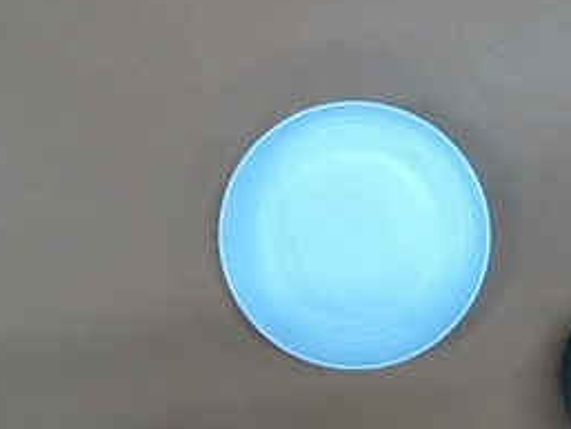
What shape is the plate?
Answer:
The plate is round.
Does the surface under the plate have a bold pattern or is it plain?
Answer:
The surface looks plain, with no bold pattern.
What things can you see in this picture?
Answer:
A light blue plate, a brownish surface and a dark object at the edge.
What's the z-distance of point <261, 74> from the camera?
Answer:
~662 mm.
